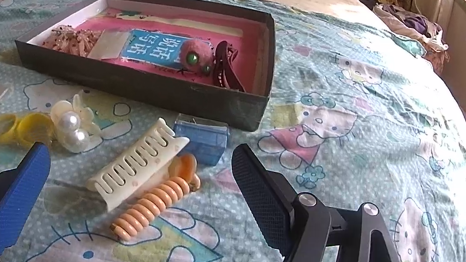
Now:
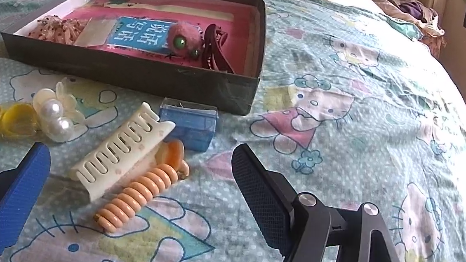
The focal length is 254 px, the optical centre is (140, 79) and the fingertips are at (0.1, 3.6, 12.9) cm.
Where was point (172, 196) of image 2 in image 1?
[184, 207]
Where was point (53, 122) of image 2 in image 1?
[70, 133]
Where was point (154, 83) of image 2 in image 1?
[167, 98]
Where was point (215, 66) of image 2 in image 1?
[225, 83]
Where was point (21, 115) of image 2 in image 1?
[36, 125]
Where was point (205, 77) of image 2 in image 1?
[217, 94]
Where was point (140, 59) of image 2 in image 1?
[153, 74]
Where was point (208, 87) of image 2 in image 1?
[219, 104]
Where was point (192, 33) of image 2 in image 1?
[204, 50]
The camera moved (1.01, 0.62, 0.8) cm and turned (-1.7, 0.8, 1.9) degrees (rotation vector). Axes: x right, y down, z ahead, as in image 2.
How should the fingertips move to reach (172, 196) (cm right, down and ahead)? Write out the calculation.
In image 1: (184, 207)
Lens distortion: too large to triangulate
Estimated depth ≈ 16.1 cm
Right of the camera ≈ 2.2 cm
Down from the camera ≈ 8.1 cm
Offset = (right, down, depth) - fingertips = (2.2, 8.1, 16.1) - (0.1, 3.6, 12.9) = (2.1, 4.5, 3.2) cm
Between the fingers? no
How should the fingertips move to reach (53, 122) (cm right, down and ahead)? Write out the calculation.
In image 1: (70, 133)
Lens distortion: too large to triangulate
Estimated depth ≈ 18.5 cm
Right of the camera ≈ -6.6 cm
Down from the camera ≈ 3.3 cm
Offset = (right, down, depth) - fingertips = (-6.6, 3.3, 18.5) - (0.1, 3.6, 12.9) = (-6.7, -0.3, 5.6) cm
Between the fingers? no
